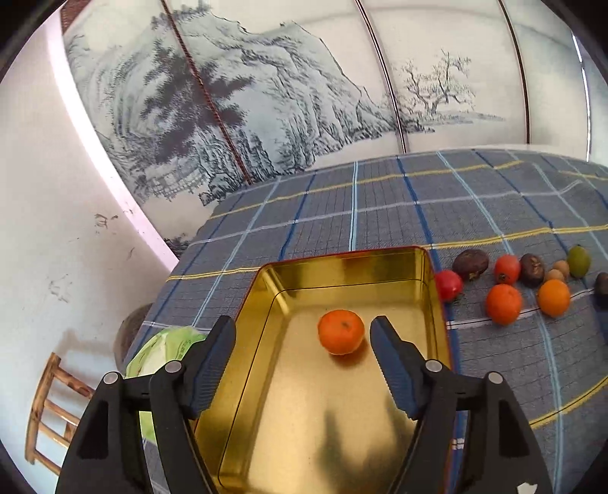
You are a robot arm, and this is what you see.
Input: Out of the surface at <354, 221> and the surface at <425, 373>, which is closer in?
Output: The surface at <425, 373>
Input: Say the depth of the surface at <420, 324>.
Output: 19.1 cm
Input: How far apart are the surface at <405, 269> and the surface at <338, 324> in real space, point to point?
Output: 9.2 cm
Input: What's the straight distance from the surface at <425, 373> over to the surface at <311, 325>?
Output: 17.6 cm
